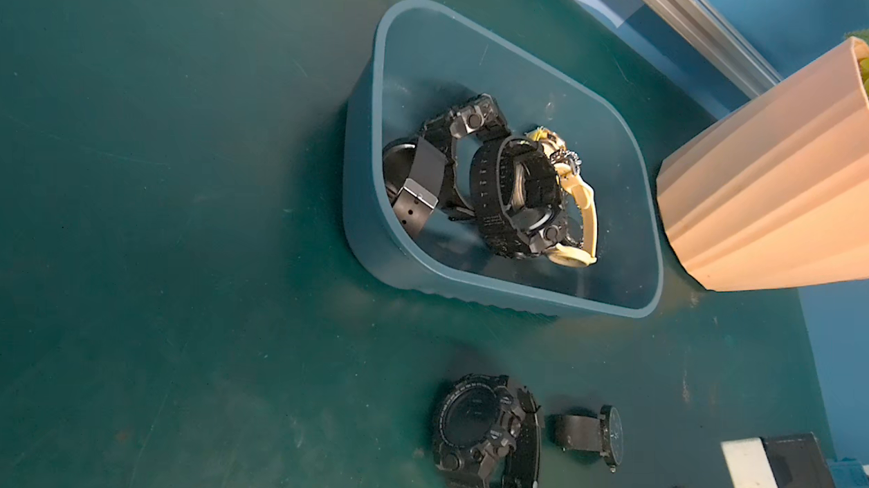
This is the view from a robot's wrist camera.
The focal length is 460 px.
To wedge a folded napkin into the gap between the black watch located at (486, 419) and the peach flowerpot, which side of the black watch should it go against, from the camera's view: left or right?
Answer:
Right
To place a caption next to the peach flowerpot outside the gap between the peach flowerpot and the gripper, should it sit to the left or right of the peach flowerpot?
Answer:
Right
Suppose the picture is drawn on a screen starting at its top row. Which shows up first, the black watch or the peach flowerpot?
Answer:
The peach flowerpot
